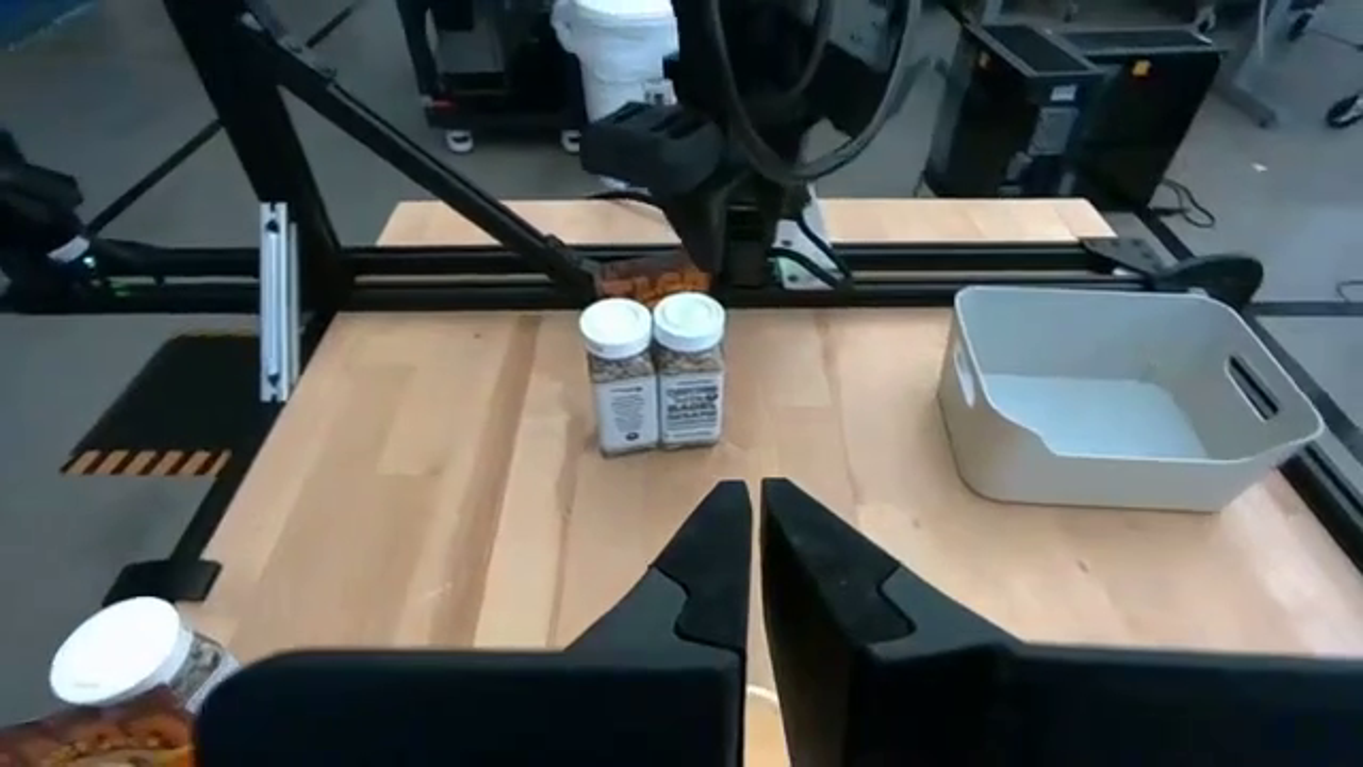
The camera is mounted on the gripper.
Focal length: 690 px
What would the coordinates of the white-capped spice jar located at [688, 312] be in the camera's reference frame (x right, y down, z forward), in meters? 0.002, -0.048, 0.435
